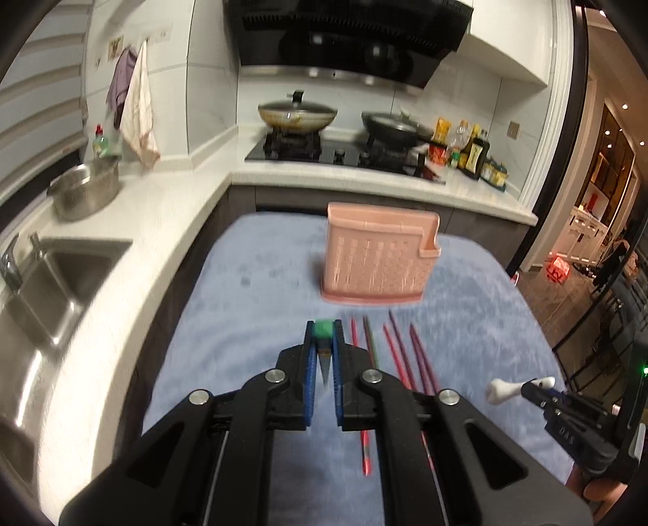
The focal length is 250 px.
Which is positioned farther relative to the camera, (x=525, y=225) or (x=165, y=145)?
(x=525, y=225)

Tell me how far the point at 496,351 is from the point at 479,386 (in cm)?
8.7

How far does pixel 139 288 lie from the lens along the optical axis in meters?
0.313

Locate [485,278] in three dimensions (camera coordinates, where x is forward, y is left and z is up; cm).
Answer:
(49.6, -38.1, -3.8)

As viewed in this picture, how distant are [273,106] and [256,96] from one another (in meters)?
0.345

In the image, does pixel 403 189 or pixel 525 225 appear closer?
pixel 403 189

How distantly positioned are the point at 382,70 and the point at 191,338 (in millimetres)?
1231

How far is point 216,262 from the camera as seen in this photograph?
0.468 metres

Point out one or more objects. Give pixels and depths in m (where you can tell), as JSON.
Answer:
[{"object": "spoon", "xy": [502, 389]}, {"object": "green chopstick", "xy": [323, 330]}, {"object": "steel sink", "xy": [49, 291]}, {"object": "pink perforated utensil holder", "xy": [379, 259], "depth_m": 0.362}, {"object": "metal bowl", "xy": [85, 190]}]

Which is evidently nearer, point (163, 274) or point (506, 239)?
point (163, 274)

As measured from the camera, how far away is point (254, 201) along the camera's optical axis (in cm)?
77.9

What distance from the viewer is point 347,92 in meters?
1.024

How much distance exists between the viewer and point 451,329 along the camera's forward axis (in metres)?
0.379

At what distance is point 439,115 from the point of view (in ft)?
3.580

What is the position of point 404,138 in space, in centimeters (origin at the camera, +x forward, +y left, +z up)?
(85.1, -31.7, 48.6)

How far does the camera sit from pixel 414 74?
0.858 m

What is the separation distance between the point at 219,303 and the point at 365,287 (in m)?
0.240

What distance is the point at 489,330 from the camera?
37.7cm
